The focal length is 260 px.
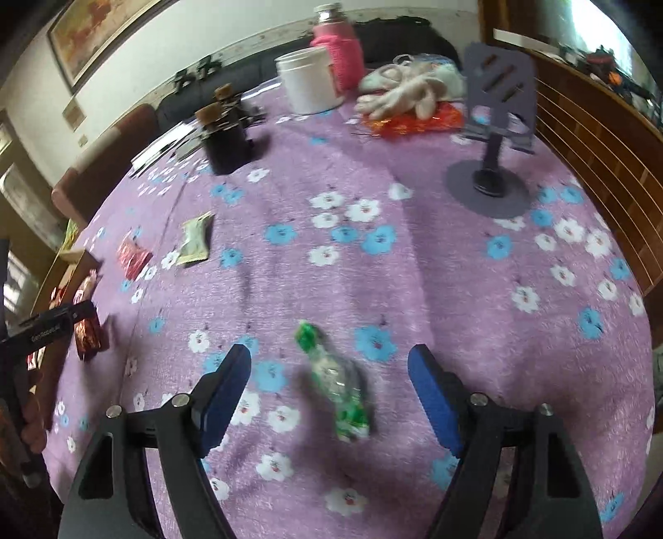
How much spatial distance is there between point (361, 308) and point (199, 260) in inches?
6.08

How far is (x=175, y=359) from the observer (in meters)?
0.161

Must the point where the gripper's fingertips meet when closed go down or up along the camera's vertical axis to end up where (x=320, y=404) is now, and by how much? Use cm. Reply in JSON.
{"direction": "down", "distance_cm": 3.1}

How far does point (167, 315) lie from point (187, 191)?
0.610ft

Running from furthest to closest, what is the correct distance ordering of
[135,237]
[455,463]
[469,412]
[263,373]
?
1. [135,237]
2. [263,373]
3. [455,463]
4. [469,412]

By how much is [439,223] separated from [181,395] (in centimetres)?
18.4

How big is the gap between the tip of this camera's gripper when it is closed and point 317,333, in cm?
2.2

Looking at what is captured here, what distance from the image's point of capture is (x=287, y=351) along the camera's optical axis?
147mm

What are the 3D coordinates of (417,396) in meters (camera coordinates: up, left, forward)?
(-0.060, -0.045, 0.115)

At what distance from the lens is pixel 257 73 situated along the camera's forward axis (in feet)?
3.273

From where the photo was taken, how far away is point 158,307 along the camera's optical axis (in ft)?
0.636

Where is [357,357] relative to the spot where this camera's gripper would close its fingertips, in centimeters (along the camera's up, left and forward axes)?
(-0.6, -1.4, 0.6)

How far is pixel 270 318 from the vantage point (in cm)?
16.1

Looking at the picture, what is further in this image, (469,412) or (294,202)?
(294,202)

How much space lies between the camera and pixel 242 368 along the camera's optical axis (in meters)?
0.102

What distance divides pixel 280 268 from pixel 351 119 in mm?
240

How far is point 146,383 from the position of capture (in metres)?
0.154

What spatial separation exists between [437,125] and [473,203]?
11.5 centimetres

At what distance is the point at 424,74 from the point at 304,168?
0.215 meters

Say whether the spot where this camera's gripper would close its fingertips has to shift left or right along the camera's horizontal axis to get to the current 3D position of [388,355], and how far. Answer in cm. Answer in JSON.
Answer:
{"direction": "right", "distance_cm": 3.1}

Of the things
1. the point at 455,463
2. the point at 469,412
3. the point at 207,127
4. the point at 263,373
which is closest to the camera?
the point at 469,412

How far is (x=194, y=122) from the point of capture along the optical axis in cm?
53.4

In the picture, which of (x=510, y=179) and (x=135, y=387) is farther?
(x=510, y=179)

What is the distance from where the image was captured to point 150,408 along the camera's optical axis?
0.463 feet

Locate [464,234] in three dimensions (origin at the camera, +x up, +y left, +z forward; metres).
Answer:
(0.032, -0.096, 0.161)

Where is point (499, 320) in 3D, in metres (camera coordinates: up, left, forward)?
(-0.024, -0.098, 0.122)

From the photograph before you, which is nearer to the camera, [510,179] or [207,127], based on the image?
[510,179]
